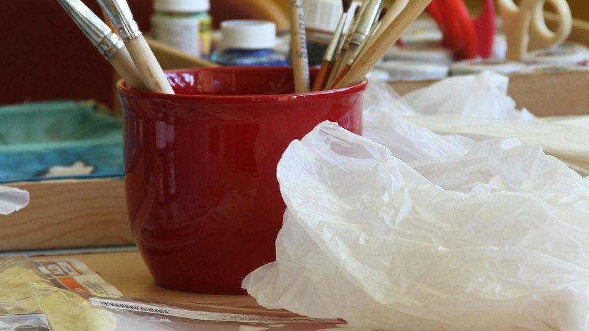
What's the camera's distance to the cream handled scissors at column 528, row 12?
A) 49.4 inches B) 26.3 inches
Answer: A)
What's the camera's distance to the red ceramic cup at column 216, row 168?
A) 35.1 inches B) 17.1 inches
Answer: A)
What's the camera's distance to the brush with silver ferrule at column 113, row 2?
A) 35.1 inches B) 20.1 inches C) 61.3 inches
Answer: A)
Tell me how wide the red ceramic cup at column 216, row 168 is.
A) 8.3 inches B) 4.9 inches
Answer: B)
